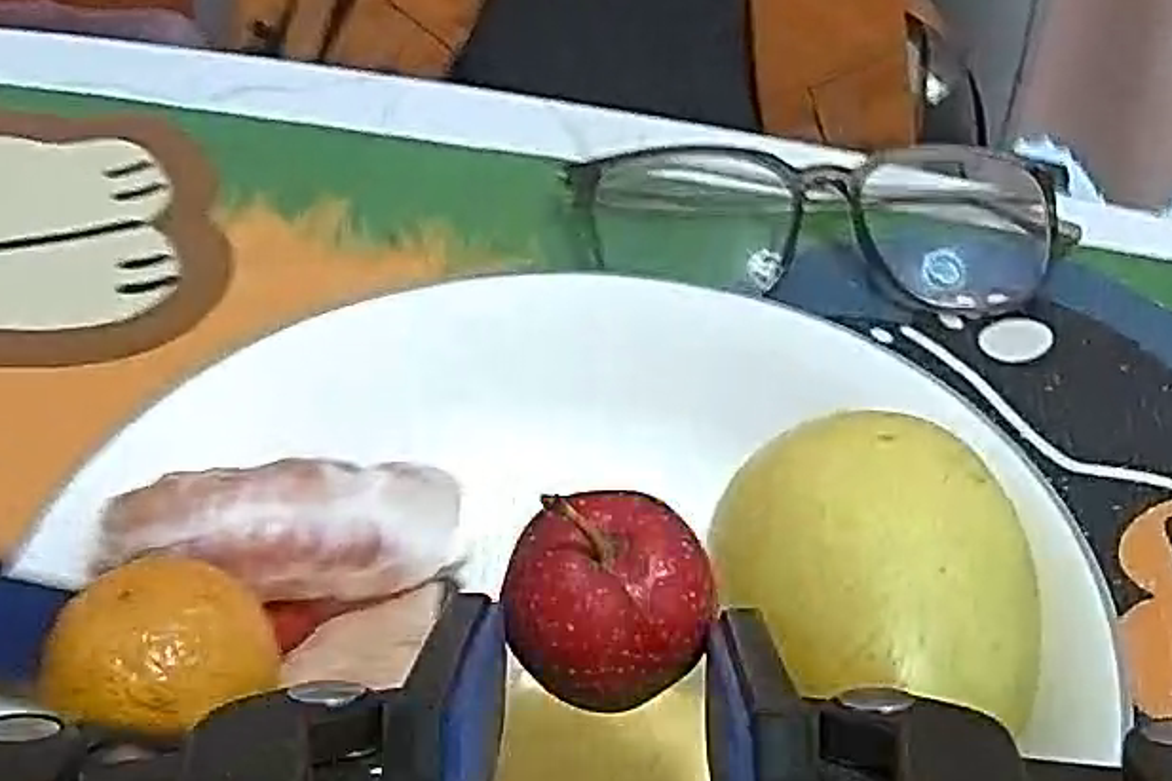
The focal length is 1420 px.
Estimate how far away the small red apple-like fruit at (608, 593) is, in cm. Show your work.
Real size ≈ 2.3 cm
Edge pixels: (608, 491), (608, 713)
Size in pixels = 713 - 491 = 222 px
Depth = focal length · real size / size in pixels = 1420 · 2.3 / 222 = 14.7 cm
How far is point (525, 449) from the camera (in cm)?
30.7
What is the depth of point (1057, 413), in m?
0.338
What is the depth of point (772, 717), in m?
0.108
